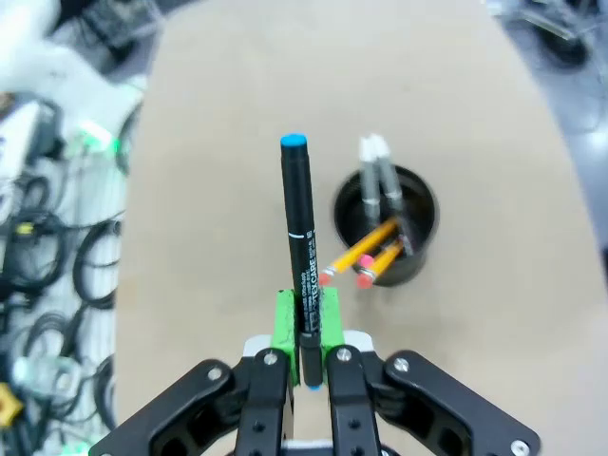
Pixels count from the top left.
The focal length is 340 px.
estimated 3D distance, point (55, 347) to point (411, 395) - 758 millimetres
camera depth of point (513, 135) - 349 millimetres
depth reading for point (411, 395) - 87 millimetres
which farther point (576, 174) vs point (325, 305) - Point (576, 174)
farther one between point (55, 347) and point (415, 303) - Point (55, 347)
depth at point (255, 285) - 366 millimetres
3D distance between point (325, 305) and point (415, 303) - 225 millimetres
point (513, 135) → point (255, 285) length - 351 millimetres
